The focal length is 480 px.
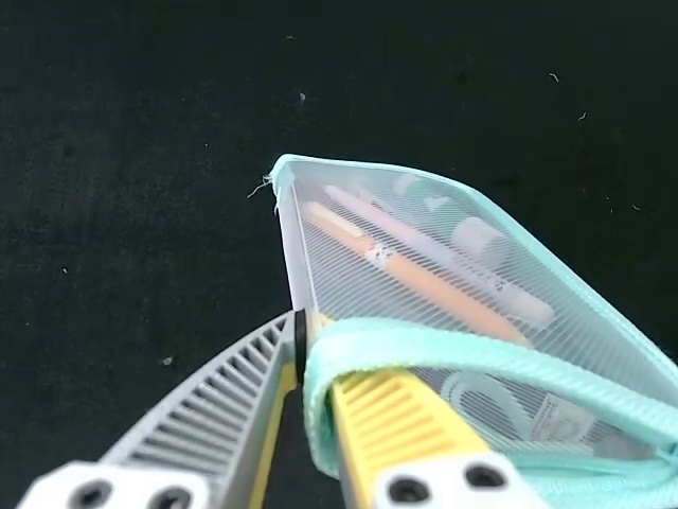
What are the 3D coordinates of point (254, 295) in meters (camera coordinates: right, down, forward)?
(-0.041, 0.026, 0.269)

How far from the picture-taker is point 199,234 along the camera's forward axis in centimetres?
27.4

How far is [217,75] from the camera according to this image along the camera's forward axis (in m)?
0.30

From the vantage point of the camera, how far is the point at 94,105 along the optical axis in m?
0.29

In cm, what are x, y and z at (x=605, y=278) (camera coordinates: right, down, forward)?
(16.9, 1.8, 29.5)

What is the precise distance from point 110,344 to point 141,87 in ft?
0.51

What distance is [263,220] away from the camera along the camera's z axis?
281 millimetres

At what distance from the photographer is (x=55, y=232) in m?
0.27

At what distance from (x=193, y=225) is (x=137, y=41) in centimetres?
12.7

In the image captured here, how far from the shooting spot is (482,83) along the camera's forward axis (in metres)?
0.32

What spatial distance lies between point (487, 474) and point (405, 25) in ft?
1.04

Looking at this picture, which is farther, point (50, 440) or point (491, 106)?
point (491, 106)

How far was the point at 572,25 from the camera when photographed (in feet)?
1.13

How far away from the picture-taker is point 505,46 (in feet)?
1.10

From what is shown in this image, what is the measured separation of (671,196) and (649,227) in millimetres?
29
